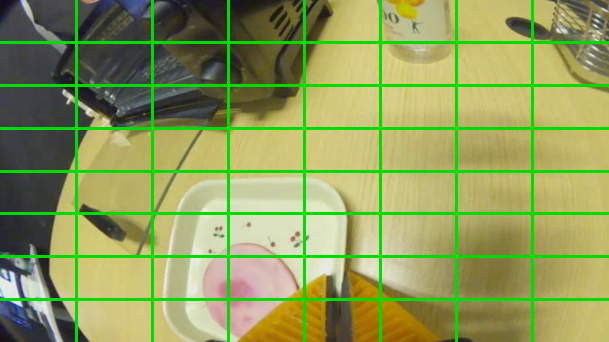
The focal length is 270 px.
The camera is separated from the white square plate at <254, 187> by 0.18m.
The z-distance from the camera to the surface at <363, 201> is 0.16m.
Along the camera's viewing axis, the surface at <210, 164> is 0.24m out.
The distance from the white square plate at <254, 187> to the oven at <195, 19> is 0.14m.
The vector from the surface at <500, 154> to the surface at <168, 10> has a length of 0.24m.
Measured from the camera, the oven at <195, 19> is 0.14m away.
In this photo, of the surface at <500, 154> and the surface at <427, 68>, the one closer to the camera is the surface at <500, 154>.
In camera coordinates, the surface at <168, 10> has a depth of 0.12m.
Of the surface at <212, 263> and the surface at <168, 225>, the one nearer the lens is the surface at <212, 263>.
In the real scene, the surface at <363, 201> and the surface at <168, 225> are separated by 0.19m, point to point.
